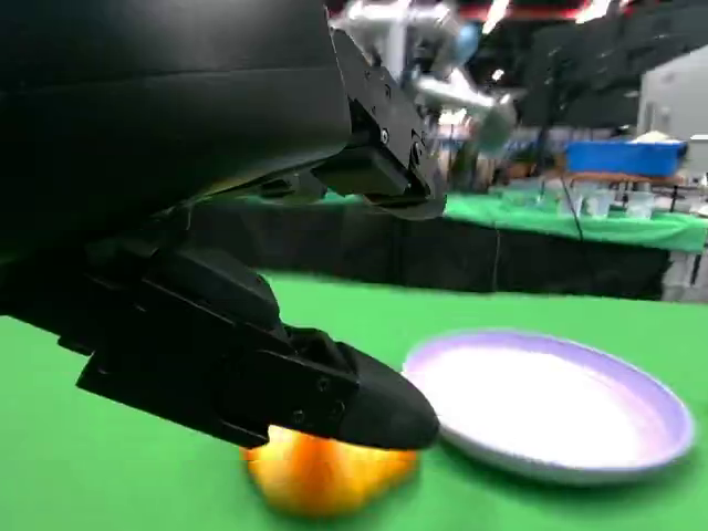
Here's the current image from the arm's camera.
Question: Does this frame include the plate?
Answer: Yep.

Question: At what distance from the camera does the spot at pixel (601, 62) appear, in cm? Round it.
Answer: Roughly 213cm.

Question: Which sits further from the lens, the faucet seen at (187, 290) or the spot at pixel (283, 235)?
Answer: I don't see a faucet.

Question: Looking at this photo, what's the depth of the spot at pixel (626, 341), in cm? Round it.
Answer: Around 47cm.

